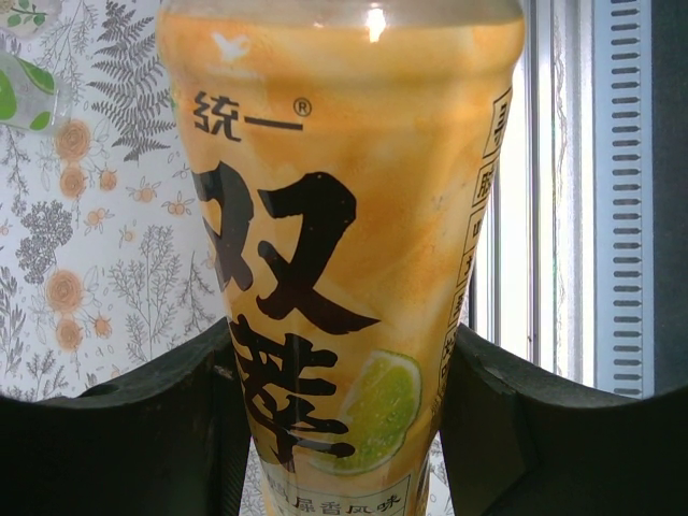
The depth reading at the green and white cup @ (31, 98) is 36.2 cm.
